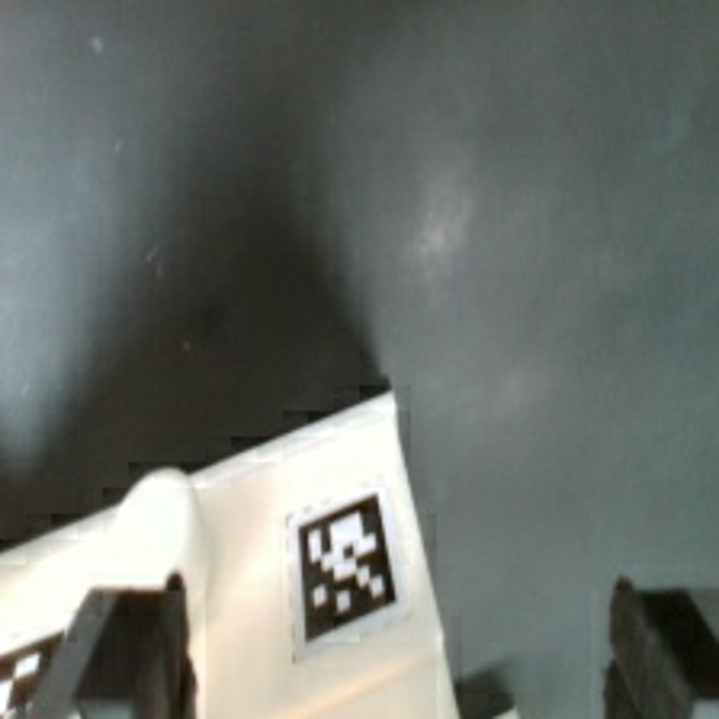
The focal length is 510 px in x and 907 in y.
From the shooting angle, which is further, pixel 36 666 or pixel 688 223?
pixel 688 223

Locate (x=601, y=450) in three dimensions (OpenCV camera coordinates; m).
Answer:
(0.077, 0.018, 0.166)

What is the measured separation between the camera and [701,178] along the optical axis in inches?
5.54

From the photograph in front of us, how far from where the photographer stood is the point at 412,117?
11.9cm

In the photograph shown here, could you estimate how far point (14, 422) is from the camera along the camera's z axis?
0.12 m

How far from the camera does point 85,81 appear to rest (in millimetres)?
104

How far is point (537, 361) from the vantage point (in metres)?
0.15

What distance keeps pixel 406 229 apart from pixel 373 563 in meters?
0.05

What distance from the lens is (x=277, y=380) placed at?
0.13m

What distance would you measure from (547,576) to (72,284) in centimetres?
15.5

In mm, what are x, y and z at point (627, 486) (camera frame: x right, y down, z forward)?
(89, 25, 173)

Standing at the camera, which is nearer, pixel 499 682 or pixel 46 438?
pixel 46 438

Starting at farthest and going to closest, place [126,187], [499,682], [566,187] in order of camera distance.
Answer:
[499,682] > [566,187] > [126,187]

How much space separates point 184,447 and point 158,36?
0.06 m

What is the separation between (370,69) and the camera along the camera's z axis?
0.375 feet

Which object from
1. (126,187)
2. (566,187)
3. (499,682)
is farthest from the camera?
(499,682)

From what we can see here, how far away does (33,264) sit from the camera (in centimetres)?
11.3

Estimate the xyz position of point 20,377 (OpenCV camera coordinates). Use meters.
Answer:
(-0.081, 0.003, 0.120)

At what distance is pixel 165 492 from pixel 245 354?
2.7cm

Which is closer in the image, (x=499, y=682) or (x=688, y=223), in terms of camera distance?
(x=688, y=223)

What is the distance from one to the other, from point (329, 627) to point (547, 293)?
0.261 feet

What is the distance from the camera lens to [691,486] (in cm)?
18.0

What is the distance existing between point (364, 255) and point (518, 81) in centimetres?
4.4
